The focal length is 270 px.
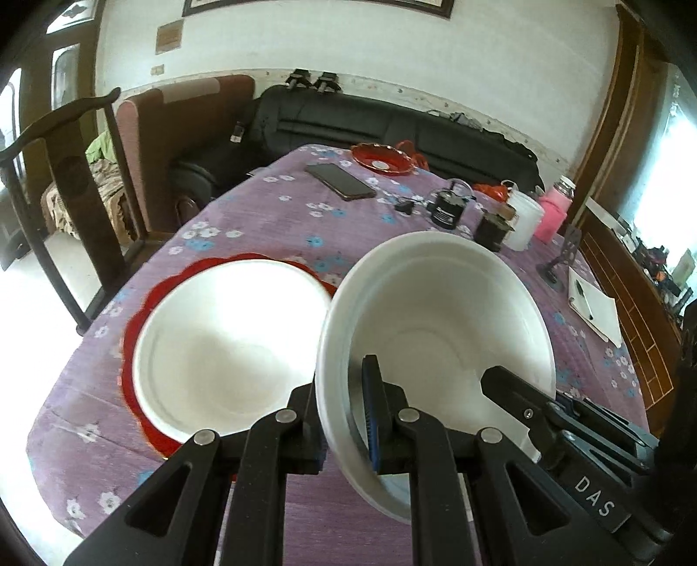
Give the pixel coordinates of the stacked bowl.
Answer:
(231, 344)

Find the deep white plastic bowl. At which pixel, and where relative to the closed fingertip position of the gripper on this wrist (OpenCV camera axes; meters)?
(440, 331), offset (0.054, -0.013, 0.016)

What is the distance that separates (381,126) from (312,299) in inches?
56.52

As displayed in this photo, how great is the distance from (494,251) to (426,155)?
1.110 meters

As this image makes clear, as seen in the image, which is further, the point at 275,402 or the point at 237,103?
the point at 237,103

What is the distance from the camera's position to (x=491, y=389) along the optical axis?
125mm

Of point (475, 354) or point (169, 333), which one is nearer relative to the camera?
point (475, 354)

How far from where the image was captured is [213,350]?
19.9cm

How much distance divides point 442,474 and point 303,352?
14.6 cm

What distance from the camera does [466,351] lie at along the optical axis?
147 mm

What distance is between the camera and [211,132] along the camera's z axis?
1.159 meters

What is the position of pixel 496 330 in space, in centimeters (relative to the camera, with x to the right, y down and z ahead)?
(8.7, 2.2, 13.8)

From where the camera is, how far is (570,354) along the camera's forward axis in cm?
30.8

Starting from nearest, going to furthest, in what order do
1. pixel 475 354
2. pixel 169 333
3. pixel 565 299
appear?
pixel 475 354 → pixel 169 333 → pixel 565 299

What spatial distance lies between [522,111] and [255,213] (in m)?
1.819

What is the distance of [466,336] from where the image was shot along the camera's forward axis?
0.146 metres

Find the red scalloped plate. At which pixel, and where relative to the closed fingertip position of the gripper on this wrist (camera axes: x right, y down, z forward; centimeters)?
[131, 344], offset (-16.9, 0.5, 2.6)

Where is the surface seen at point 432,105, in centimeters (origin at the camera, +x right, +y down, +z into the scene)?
(52.5, -115.8, 129.5)

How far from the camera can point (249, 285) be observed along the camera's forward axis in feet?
0.669

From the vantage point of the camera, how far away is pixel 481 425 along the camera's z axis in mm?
127
